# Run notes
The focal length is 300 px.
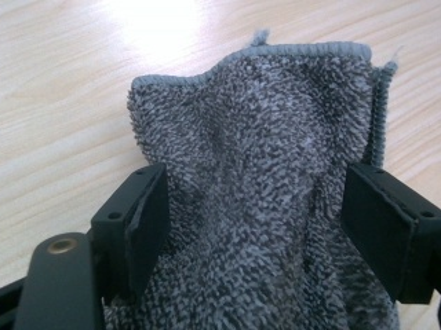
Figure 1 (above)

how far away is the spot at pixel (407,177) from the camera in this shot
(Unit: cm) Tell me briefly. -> Roughly 15.2 centimeters from the viewpoint.
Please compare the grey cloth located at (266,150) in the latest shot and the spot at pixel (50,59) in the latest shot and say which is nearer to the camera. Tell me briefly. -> Pretty sure it's the grey cloth located at (266,150) in the latest shot.
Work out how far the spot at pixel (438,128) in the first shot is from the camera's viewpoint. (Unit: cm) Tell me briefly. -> Depth: 16.9 centimeters.
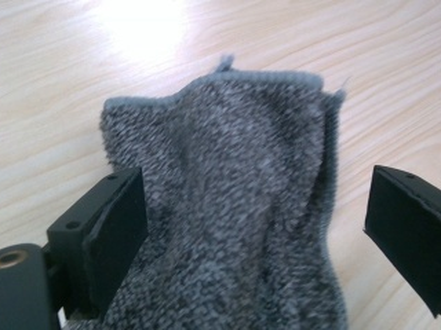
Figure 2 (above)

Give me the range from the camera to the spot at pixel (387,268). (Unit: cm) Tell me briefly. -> Depth: 14.4 centimeters.
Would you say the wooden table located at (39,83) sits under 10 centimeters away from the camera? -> No
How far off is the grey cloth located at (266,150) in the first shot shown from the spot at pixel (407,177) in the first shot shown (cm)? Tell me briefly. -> Around 11.0 centimeters.
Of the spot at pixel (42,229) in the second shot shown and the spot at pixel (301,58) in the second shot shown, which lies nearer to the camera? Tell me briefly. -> The spot at pixel (42,229) in the second shot shown, by the look of it.
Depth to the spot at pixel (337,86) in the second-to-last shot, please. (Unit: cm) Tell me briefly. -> Its depth is about 9.0 centimeters.
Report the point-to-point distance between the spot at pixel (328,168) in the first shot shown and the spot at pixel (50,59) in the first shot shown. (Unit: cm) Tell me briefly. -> Looks like 17.7 centimeters.
